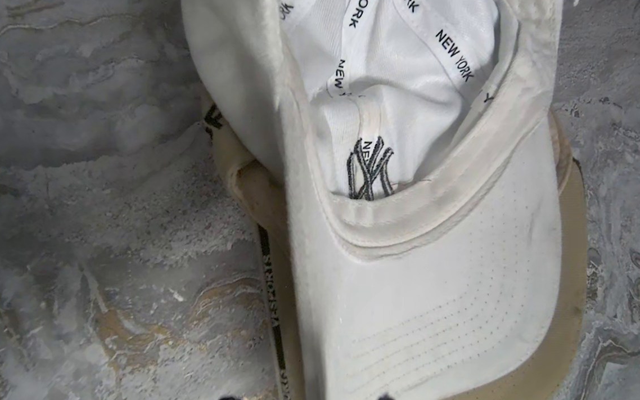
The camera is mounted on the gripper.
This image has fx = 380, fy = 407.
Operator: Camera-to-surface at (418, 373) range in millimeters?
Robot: 169 mm
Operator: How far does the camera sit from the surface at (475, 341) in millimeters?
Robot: 181 mm
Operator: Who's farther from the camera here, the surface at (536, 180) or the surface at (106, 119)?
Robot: the surface at (536, 180)
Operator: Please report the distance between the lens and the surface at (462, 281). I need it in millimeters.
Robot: 179 mm
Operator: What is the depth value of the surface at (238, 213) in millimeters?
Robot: 180 mm
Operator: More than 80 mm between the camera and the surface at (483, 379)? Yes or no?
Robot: yes
